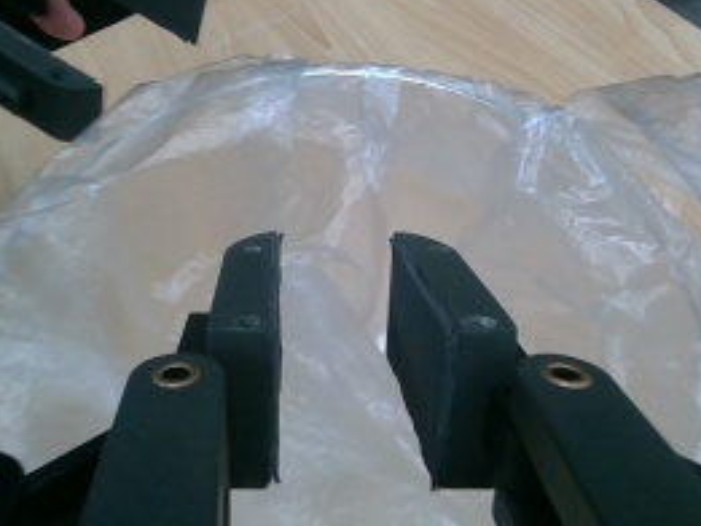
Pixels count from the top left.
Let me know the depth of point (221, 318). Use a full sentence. In camera coordinates, point (221, 318) has a depth of 0.077 m.
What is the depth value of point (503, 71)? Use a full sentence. The depth of point (503, 71) is 0.375 m.
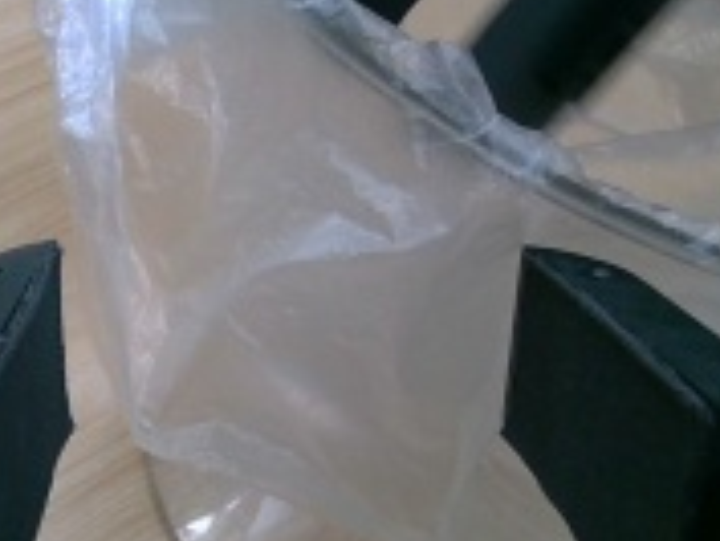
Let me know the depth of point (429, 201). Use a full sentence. In camera coordinates, point (429, 201) has a depth of 0.117 m.
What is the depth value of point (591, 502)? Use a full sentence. The depth of point (591, 502) is 0.085 m.
